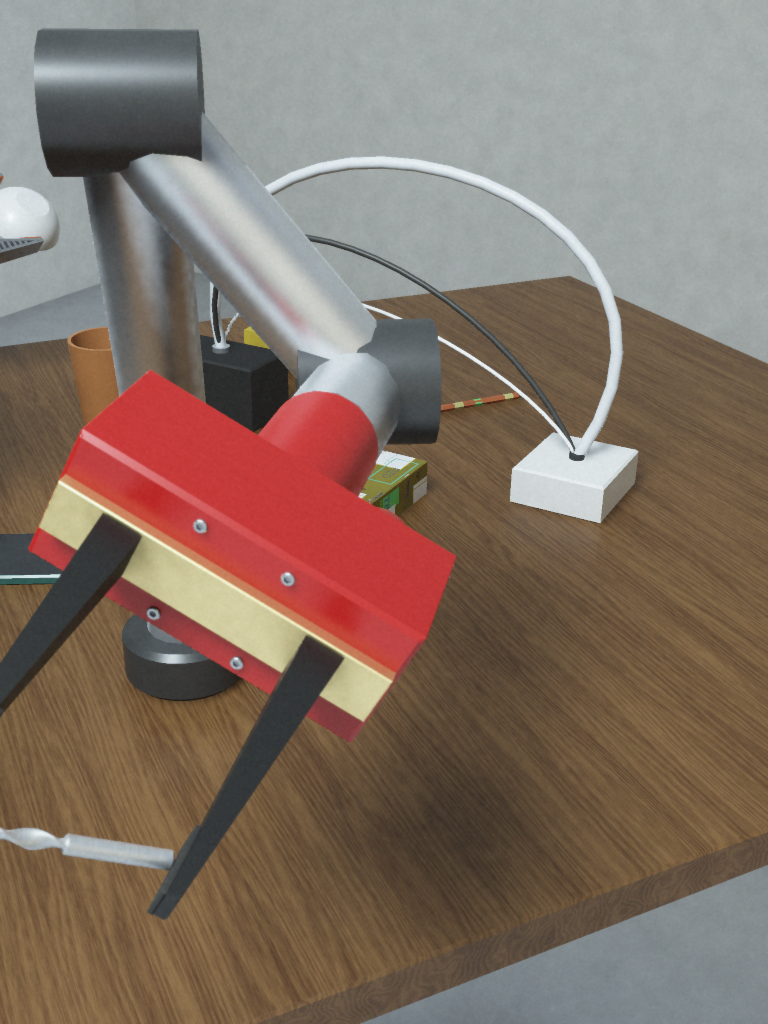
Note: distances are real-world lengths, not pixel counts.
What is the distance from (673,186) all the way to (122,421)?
344.2cm

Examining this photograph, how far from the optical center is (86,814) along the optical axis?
65.6 centimetres

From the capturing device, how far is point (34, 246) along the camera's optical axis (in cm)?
119.9

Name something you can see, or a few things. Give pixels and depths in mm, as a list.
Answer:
- bowl [28,216]: 1206 mm

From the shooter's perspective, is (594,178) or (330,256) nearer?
(594,178)

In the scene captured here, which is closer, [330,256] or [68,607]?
[68,607]

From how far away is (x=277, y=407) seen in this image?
1.170 meters

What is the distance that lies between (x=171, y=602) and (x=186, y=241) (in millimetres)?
198

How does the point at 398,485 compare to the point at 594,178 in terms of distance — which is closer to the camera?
the point at 398,485

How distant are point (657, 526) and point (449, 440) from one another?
0.239 meters

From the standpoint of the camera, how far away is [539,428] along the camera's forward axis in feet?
3.821

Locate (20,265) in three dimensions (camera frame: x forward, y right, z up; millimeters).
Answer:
(4085, -1253, 850)

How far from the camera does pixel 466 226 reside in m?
3.960

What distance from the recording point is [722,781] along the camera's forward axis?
0.689 m

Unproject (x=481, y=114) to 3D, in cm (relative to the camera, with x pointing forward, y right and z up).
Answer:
(378.3, 31.1, 126.9)

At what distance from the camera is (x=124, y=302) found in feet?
1.899

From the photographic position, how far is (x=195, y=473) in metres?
0.403

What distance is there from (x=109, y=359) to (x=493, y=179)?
3.051 metres
